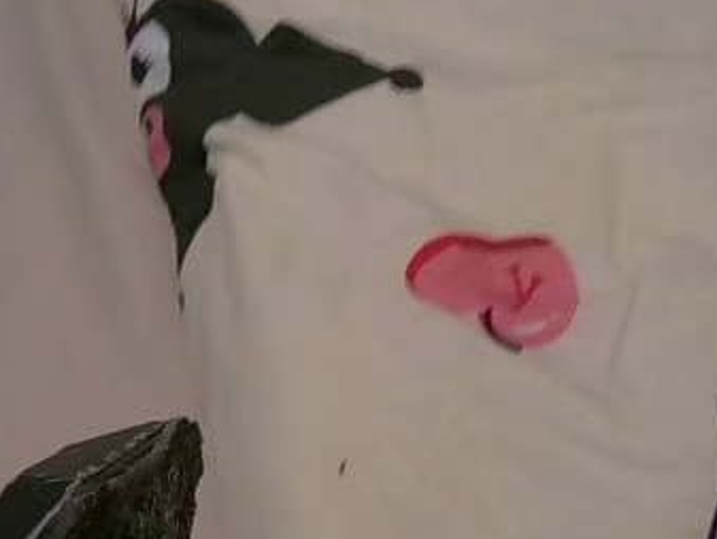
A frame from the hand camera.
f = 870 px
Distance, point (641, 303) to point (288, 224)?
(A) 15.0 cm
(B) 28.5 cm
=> A
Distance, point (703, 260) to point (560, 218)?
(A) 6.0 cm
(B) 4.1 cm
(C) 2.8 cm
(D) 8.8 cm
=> A
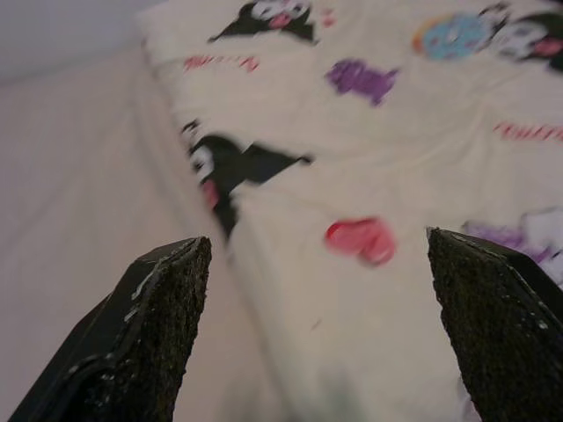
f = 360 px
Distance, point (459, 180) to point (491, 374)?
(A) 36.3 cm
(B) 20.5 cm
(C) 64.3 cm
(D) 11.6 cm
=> A
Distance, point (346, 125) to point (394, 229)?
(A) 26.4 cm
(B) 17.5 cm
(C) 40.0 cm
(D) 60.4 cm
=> B
